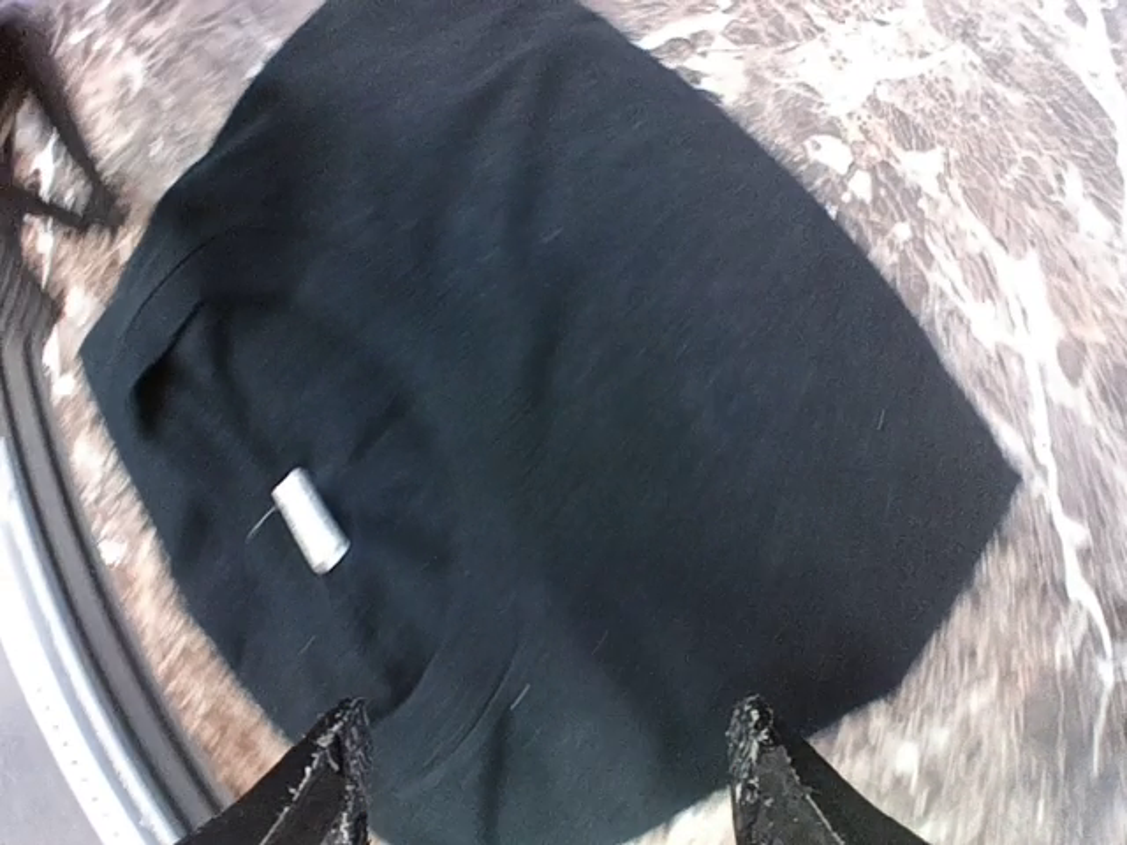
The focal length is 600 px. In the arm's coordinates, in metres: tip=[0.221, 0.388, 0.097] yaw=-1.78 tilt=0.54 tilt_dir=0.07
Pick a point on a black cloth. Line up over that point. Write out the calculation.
Black cloth: at (643, 456)
Going straight down, the gripper lands at: (594, 619)
Gap right in the image ≈ 0.014 m
Gap up in the image ≈ 0.048 m
Image right, in the arm's axes = (cos(yaw), sin(yaw)) = (cos(-1.78), sin(-1.78)) = (-0.208, -0.978)
Image up, in the arm's axes = (-sin(yaw), cos(yaw)) = (0.978, -0.208)
Move = gap right × image right + gap up × image up = 0.014 × (-0.208, -0.978) + 0.048 × (0.978, -0.208) = (0.044, -0.024) m
New position = tip + move = (0.221, 0.388) + (0.044, -0.024) = (0.265, 0.364) m
Length of the move = √(0.044² + (-0.024)²) = 0.050 m
Lined up before moving (within 0.02 m)? 0.050 ≥ 0.02, so no
